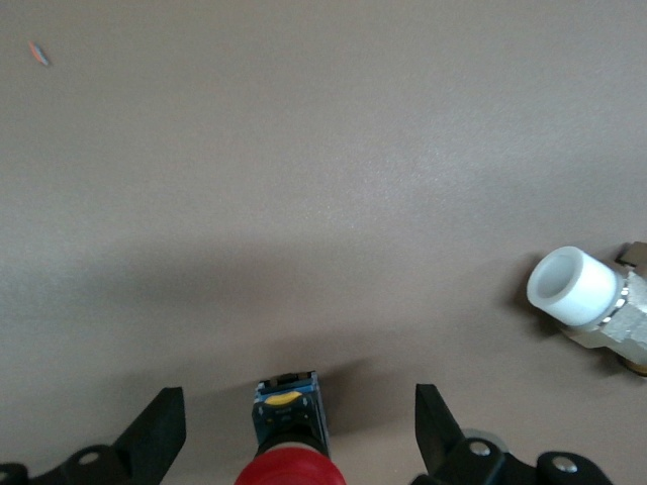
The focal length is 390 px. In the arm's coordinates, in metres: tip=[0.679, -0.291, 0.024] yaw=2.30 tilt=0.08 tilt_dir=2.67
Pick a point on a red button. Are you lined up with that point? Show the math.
Red button: pixel (294, 470)
Where the gripper would land: (301, 376)
Gap right in the picture ≈ -0.003 m
Gap up in the picture ≈ -0.012 m
Picture right, in the arm's axes = (cos(yaw), sin(yaw)) = (cos(2.30), sin(2.30)) = (-0.666, 0.746)
Picture up, in the arm's axes = (-sin(yaw), cos(yaw)) = (-0.746, -0.666)
Move = gap right × picture right + gap up × picture up = -0.003 × (-0.666, 0.746) + (-0.012) × (-0.746, -0.666) = (0.011, 0.006) m
Target = tip + move = (0.679, -0.291) + (0.011, 0.006) = (0.690, -0.285) m
Length of the move = √(0.011² + 0.006²) = 0.013 m
Lined up (within 0.02 m)? 0.013 < 0.02, so yes
